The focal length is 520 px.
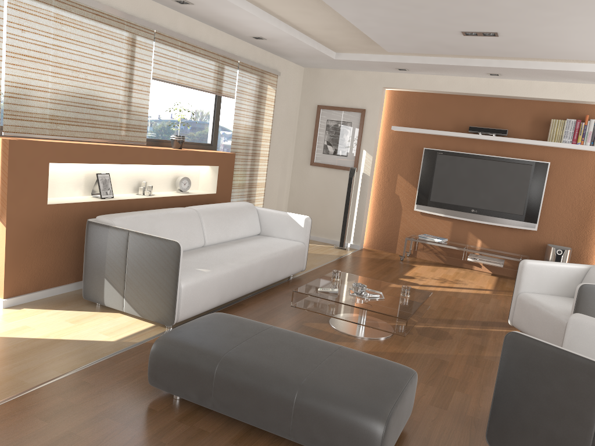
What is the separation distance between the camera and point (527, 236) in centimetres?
674

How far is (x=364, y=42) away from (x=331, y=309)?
10.5 ft

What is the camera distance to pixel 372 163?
24.0 feet

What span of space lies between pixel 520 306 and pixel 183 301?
111 inches

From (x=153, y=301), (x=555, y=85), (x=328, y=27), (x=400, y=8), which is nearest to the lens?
(x=153, y=301)

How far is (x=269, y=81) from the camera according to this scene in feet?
22.0

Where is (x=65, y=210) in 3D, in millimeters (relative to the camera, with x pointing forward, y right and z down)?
(4050, -1820, -98)

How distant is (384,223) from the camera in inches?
297

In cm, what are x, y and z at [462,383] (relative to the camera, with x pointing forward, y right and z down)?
(337, 108, 105)

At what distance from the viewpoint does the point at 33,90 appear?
3704 mm

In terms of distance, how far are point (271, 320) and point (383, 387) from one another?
1.81 metres

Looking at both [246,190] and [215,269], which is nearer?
[215,269]

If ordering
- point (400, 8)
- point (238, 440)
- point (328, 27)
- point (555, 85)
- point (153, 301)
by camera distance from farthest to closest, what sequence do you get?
point (555, 85), point (328, 27), point (400, 8), point (153, 301), point (238, 440)

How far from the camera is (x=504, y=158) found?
6.68 m

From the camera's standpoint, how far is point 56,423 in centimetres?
240

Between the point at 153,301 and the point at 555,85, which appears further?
the point at 555,85

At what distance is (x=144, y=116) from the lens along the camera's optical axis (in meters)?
4.76

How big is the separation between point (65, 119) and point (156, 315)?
1701mm

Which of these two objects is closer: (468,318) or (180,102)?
(468,318)

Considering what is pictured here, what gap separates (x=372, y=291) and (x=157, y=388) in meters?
1.96

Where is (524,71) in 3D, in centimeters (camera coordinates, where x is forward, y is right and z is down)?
(578, 255, -170)

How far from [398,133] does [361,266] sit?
2.14 m

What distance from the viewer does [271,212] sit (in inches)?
222
